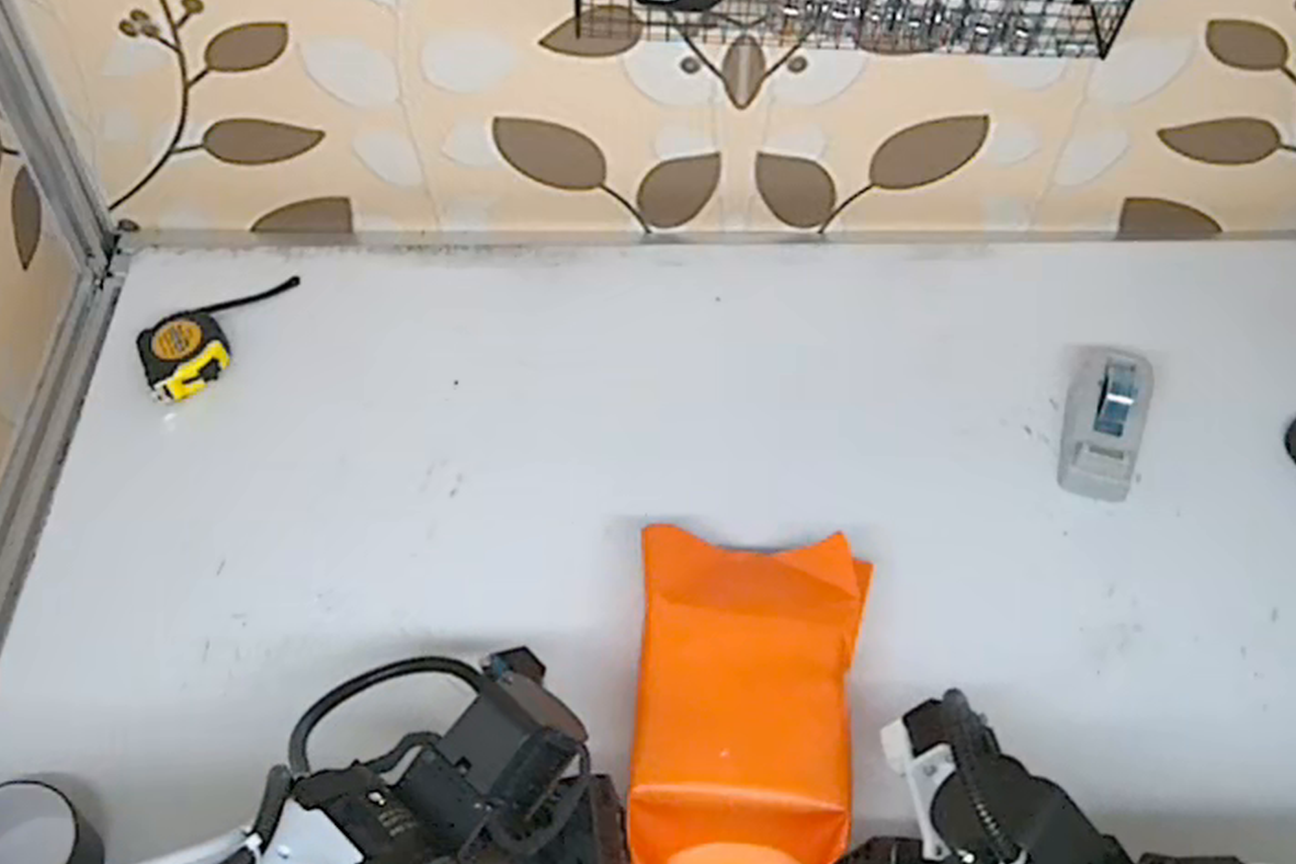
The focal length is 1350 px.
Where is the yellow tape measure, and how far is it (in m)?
(179, 353), 1.102 m
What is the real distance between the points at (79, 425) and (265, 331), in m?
0.169
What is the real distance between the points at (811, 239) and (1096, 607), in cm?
43.7
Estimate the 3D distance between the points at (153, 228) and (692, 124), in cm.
51.7
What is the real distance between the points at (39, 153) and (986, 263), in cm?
84.1
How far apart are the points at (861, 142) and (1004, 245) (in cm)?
16.8
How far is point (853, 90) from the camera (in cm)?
113.5
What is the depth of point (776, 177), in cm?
121.1
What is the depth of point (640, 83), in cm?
113.6
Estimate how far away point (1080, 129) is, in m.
1.167
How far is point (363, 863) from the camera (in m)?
0.602
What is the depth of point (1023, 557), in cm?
101.6
